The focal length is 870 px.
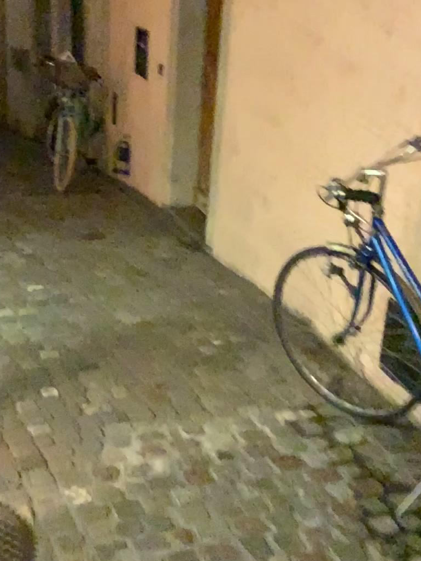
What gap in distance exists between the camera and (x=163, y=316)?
4140 mm

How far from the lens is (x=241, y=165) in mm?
4802

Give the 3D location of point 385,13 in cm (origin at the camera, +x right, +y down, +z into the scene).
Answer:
(65, -99, 334)

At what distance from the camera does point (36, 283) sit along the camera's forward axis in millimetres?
4538

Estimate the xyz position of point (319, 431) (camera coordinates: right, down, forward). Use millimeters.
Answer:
(380, 527, 3038)

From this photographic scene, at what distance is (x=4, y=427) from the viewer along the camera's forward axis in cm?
295

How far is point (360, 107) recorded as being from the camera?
3573mm

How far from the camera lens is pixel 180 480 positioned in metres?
2.66

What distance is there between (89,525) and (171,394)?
98cm

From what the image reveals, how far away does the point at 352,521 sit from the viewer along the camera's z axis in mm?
2459

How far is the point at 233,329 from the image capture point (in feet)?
13.2

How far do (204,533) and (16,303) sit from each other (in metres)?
2.17

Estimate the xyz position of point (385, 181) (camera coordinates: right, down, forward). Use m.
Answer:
(0.57, -0.32, 2.90)

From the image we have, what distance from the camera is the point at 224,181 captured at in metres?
4.98
